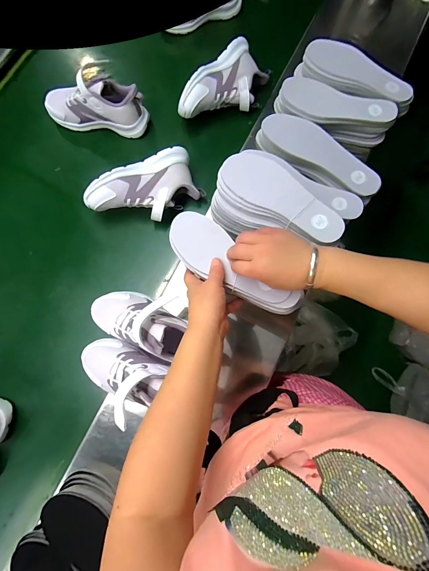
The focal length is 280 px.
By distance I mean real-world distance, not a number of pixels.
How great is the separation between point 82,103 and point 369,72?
560mm

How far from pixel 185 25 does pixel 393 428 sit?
856mm

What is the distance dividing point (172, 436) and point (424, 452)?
19.5 centimetres

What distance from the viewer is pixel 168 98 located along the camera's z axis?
60.6cm

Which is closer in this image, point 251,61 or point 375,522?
point 375,522

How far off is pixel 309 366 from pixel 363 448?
2.886ft

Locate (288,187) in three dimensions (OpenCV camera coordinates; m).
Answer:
(0.107, -0.140, 0.394)

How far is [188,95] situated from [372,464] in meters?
0.619

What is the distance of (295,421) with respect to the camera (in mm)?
286

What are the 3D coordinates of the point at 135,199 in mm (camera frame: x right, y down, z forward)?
(-146, -159, 505)

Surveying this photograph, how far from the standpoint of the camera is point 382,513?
0.528ft

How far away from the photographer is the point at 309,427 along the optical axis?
0.269 metres

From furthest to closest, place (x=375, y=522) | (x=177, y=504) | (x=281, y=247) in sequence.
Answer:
1. (x=281, y=247)
2. (x=177, y=504)
3. (x=375, y=522)

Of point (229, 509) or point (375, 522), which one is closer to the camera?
point (375, 522)

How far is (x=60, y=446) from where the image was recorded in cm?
49.7

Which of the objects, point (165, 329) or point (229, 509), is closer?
point (229, 509)

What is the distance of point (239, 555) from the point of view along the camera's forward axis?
162mm

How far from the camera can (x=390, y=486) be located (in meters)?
0.170

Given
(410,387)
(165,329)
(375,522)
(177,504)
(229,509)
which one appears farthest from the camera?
(410,387)

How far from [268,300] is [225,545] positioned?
0.255 m

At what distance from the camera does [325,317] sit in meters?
1.084

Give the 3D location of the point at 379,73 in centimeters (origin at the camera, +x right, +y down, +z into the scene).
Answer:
(31.8, -40.8, 53.0)

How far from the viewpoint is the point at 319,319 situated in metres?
1.103
